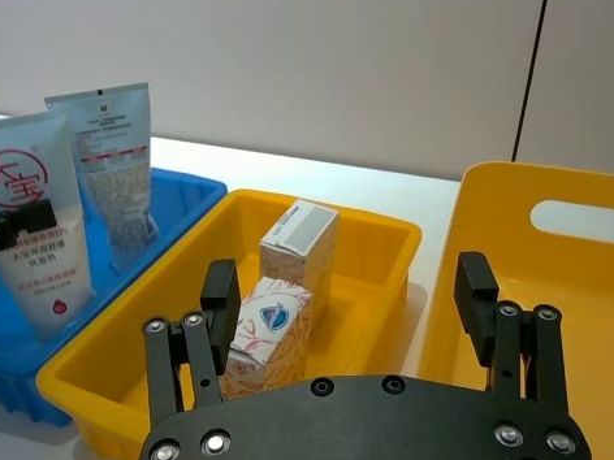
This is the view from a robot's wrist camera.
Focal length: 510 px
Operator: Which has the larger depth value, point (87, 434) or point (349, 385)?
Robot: Point (87, 434) is farther.
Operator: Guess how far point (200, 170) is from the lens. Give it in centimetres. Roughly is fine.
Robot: Around 65 cm.
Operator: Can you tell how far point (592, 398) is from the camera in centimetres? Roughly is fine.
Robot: 36 cm from the camera.
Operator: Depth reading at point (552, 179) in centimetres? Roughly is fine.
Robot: Maybe 39 cm.
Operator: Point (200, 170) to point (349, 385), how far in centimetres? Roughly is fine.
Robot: About 56 cm apart.
